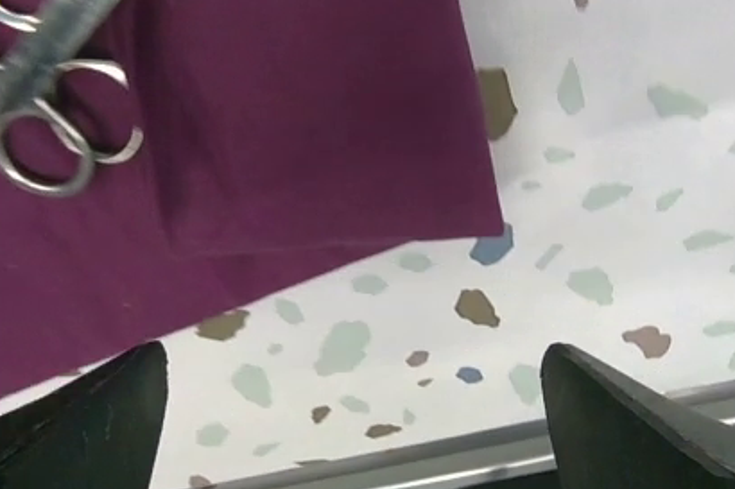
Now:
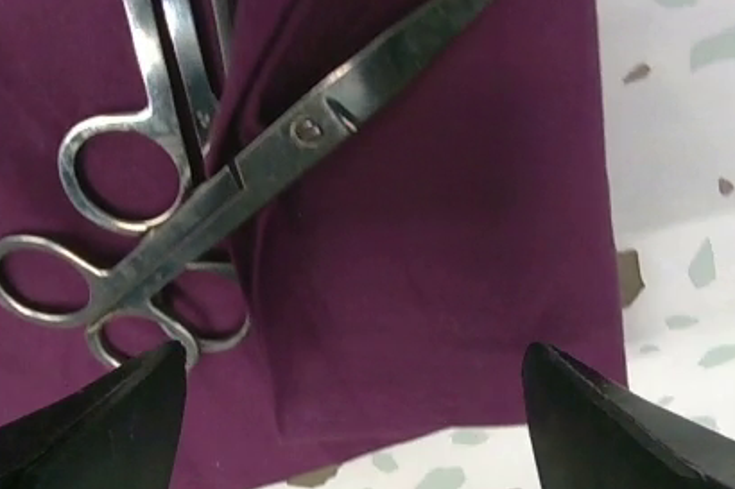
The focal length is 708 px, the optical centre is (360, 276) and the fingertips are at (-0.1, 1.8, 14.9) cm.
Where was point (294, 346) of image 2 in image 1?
[176, 148]
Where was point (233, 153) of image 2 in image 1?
out of view
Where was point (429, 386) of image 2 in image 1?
[320, 217]
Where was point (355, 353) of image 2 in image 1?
[239, 164]
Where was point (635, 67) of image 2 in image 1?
out of view
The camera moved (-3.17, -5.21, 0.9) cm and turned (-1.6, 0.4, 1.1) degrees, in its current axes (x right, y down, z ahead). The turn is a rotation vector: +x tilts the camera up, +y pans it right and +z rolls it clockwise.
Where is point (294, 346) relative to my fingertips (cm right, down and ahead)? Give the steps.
In image 1: (176, 148)
Lens distortion: small
With the camera's turn undone = (176, 148) rotated by (1.6, -0.4, -1.1) degrees = (167, 131)
Disparity in y = 131 - 346 = -215 px
Pixels from centre = 131 - 276 = -145 px
Depth = (focal length * move down - pixels from centre * move ahead) / disparity = (708 * (-5.21) - (-145) * 0.9) / (-215) = (-3688.68 - (-130.5)) / (-215) = -3558.18 / (-215) = 16.5 cm
Right of the camera = (x - centre x) * depth / focal length = (294 - 360) * 16.5 / 708 = -1.5 cm
Down from the camera = (y - centre y) * depth / focal length = (346 - 276) * 16.5 / 708 = 1.6 cm
From the fingertips = (right, down, depth) - fingertips = (-1.5, 1.6, 16.5) - (-0.1, 1.8, 14.9) = (-1.4, -0.2, 1.6) cm
Between the fingers? maybe
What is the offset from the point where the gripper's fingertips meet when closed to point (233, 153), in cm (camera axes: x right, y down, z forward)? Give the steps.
In image 1: out of view, so can't triangulate
Depth ~ 13.3 cm
Right of the camera = (x - centre x) * depth / focal length = (233 - 360) * 13.3 / 708 = -2.4 cm
Down from the camera = (y - centre y) * depth / focal length = (153 - 276) * 13.3 / 708 = -2.3 cm
From the fingertips = (right, down, depth) - fingertips = (-2.4, -2.3, 13.3) - (-0.1, 1.8, 14.9) = (-2.3, -4.1, -1.6) cm
Between the fingers? no
